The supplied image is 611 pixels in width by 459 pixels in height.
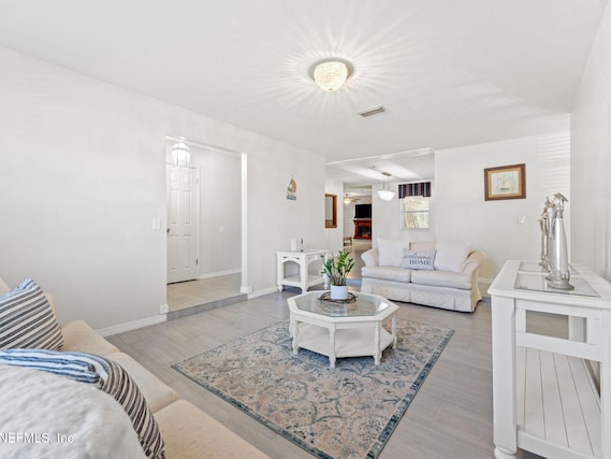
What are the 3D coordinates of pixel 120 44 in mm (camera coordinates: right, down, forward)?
(-1482, -1479, 2247)

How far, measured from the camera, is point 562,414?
4.90ft

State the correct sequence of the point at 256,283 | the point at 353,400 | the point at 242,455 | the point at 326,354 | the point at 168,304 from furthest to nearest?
1. the point at 256,283
2. the point at 168,304
3. the point at 326,354
4. the point at 353,400
5. the point at 242,455

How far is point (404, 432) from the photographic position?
1604mm

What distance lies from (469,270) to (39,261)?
4.76m

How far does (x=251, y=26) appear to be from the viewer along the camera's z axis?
2.04 metres

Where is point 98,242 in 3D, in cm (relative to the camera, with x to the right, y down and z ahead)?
(-207, 13, 279)

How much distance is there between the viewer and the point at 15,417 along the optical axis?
358mm

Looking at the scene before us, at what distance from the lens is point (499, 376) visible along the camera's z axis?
54.8 inches

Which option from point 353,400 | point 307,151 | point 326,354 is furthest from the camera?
point 307,151

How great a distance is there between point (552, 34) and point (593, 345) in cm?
224

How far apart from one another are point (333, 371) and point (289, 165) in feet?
12.0

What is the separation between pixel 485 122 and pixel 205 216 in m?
5.09

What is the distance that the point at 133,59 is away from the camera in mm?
2452

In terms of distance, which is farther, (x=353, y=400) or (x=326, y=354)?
(x=326, y=354)

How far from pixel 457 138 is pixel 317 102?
2668mm

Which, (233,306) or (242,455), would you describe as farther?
(233,306)

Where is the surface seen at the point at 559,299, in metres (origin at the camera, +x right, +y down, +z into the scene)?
(1.13, 0.31, 1.30)

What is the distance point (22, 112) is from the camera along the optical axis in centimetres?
235

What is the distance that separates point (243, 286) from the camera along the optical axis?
434cm

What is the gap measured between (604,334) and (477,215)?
4270mm

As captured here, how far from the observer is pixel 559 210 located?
1611 mm

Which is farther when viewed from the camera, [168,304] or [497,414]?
[168,304]
